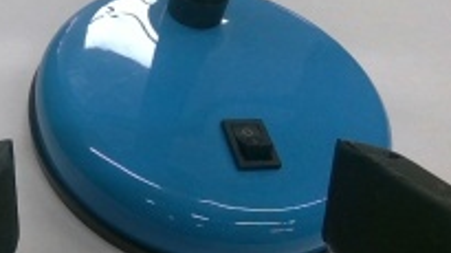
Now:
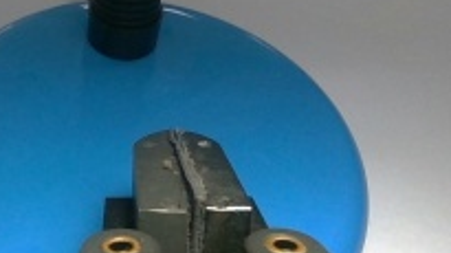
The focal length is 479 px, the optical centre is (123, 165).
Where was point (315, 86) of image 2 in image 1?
[350, 57]
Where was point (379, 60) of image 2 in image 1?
[398, 45]
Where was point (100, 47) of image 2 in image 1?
[179, 17]
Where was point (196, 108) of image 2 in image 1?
[258, 68]
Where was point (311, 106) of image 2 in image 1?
[347, 72]
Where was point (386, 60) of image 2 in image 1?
[404, 45]
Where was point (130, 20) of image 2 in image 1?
out of view
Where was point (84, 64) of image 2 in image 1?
[167, 31]
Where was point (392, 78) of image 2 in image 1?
[409, 60]
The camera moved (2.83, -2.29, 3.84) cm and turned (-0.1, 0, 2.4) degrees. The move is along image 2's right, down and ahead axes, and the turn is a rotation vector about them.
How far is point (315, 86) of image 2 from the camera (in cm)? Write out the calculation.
In image 1: (350, 57)
Lens distortion: small
Corrected for the turn = (350, 57) rotated by (0.1, 0, -2.4) degrees = (345, 47)
Shift in y = 47 - 86 = -39 px
Pixels from centre = 47 - 165 = -118 px
Depth = (focal length * move down - pixels from centre * move ahead) / shift = (479 * (-2.29) - (-118) * 3.84) / (-39) = (-1096.91 - (-453.12)) / (-39) = -643.79 / (-39) = 16.5 cm
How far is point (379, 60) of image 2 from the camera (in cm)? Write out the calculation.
In image 1: (398, 45)
Lens distortion: small
Corrected for the turn = (398, 45) rotated by (0.1, 0, -2.4) degrees = (393, 33)
Shift in y = 33 - 60 = -27 px
Pixels from centre = 33 - 165 = -132 px
Depth = (focal length * move down - pixels from centre * move ahead) / shift = (479 * (-2.29) - (-132) * 3.84) / (-27) = (-1096.91 - (-506.88)) / (-27) = -590.03 / (-27) = 21.9 cm
